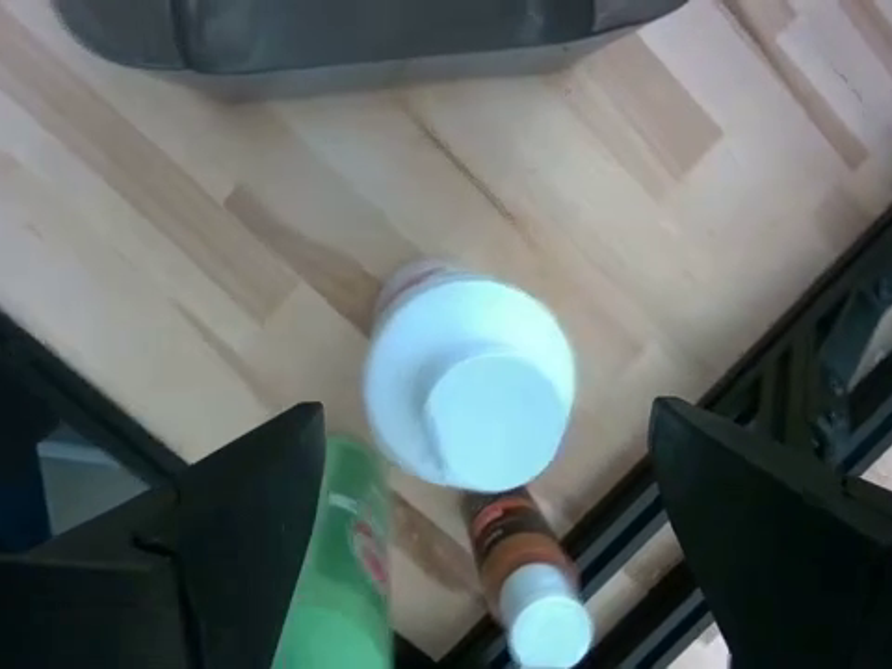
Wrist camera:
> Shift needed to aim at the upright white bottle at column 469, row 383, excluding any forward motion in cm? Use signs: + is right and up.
(-0.6, +0.8)
